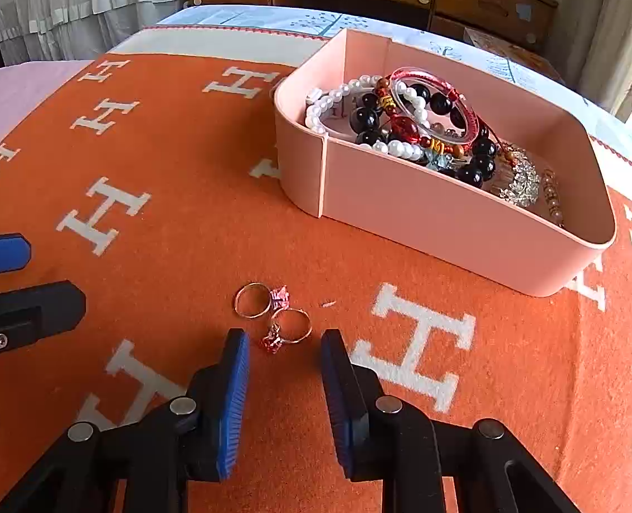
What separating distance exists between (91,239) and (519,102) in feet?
0.90

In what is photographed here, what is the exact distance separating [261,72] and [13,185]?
0.21 m

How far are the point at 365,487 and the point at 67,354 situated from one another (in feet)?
0.44

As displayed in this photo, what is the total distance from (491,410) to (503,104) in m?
0.19

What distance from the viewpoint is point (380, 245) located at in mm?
156

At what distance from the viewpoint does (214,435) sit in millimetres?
69

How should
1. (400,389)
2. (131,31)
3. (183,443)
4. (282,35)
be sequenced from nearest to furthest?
1. (183,443)
2. (400,389)
3. (282,35)
4. (131,31)

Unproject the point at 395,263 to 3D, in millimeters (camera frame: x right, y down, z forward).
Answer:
(36, 3, 151)

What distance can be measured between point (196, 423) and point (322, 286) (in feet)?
0.27

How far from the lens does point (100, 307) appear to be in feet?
0.43

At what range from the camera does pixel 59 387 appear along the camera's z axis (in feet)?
0.36

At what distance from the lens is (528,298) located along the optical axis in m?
0.14

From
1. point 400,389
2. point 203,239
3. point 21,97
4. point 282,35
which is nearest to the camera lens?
point 400,389

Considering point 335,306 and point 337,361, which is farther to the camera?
point 335,306

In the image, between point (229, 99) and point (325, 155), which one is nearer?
point (325, 155)

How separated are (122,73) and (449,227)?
1.033 feet

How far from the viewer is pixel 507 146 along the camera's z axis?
181 mm

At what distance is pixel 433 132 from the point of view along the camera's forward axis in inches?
6.13

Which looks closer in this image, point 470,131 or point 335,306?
point 335,306

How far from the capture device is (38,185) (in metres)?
0.17

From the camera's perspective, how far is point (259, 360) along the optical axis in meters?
0.12

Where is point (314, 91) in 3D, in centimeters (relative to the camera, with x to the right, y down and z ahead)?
(0.1, -9.4, 17.8)

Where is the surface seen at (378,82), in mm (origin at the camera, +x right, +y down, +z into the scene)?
(35, -91, 162)
